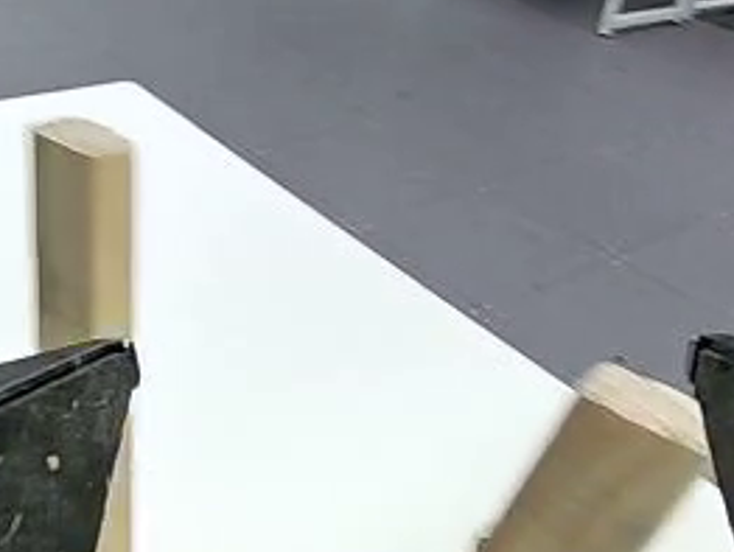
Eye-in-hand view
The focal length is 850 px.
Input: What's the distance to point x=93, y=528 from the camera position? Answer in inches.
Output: Maybe 3.6 in.
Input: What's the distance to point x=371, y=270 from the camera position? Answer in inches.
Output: Maybe 25.9 in.
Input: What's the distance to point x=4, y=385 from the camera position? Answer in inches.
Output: Maybe 3.1 in.
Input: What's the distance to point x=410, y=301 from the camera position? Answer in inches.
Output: Maybe 24.7 in.
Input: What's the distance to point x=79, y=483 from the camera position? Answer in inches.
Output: Maybe 3.5 in.
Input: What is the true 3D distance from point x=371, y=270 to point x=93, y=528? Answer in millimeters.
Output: That's roughly 568 mm.
